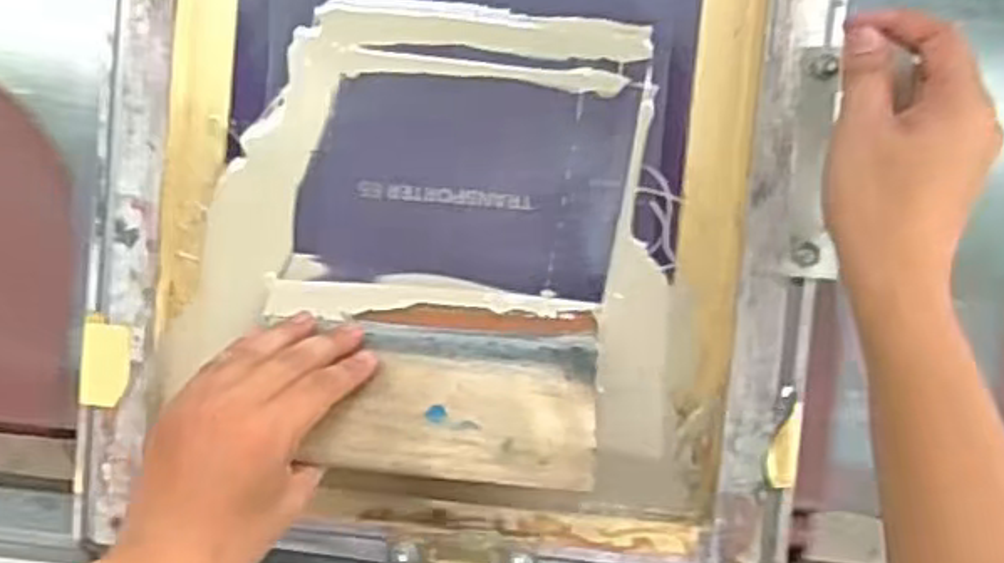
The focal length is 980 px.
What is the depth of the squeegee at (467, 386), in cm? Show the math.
Edges: (309, 436), (596, 465)
True size ~ 14.9 cm
Size in pixels = sqrt((596 - 309)**2 + (465 - 436)**2) = 288 px
Depth = focal length * true size / size in pixels = 980 * 14.9 / 288 = 50.7 cm
